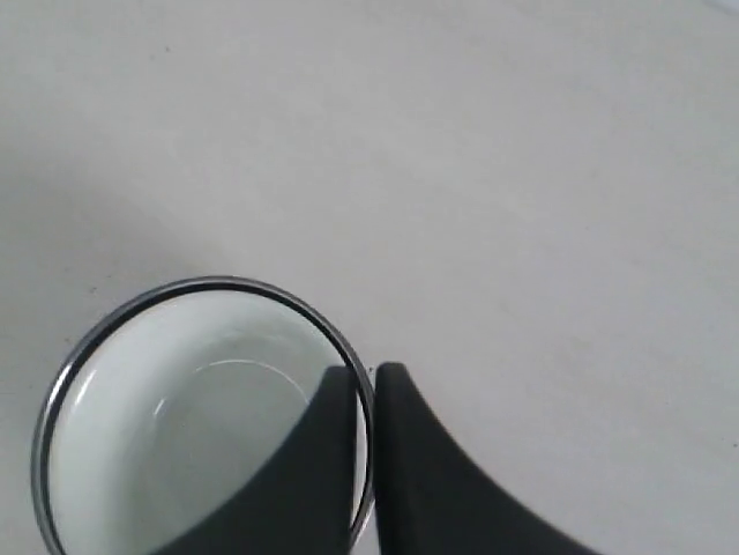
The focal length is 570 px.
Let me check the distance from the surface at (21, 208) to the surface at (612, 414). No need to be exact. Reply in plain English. The direct distance between the surface at (21, 208) and the surface at (612, 414) works out to 34 centimetres.
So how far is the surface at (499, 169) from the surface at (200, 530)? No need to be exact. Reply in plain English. The straight-line distance between the surface at (499, 169) and the surface at (200, 530) is 28 centimetres.
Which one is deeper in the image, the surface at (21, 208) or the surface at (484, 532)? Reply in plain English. Of the two, the surface at (484, 532) and the surface at (21, 208), the farther is the surface at (21, 208).
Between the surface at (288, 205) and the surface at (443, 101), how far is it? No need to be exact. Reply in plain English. As the crow flies, the surface at (443, 101) to the surface at (288, 205) is 11 centimetres.
